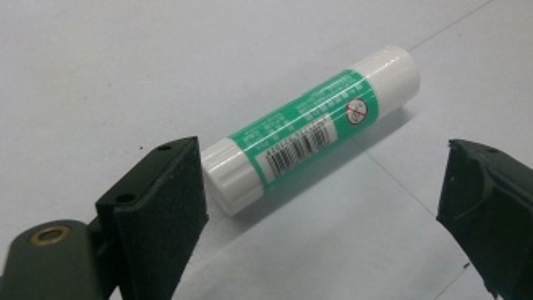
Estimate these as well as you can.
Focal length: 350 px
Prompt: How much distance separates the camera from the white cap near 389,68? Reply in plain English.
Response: Somewhere near 0.142 m.

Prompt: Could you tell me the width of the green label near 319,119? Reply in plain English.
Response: I'd say 0.021 m.

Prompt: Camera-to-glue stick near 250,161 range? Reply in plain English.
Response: It's about 0.121 m away.

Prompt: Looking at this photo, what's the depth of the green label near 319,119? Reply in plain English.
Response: 0.130 m, roughly.

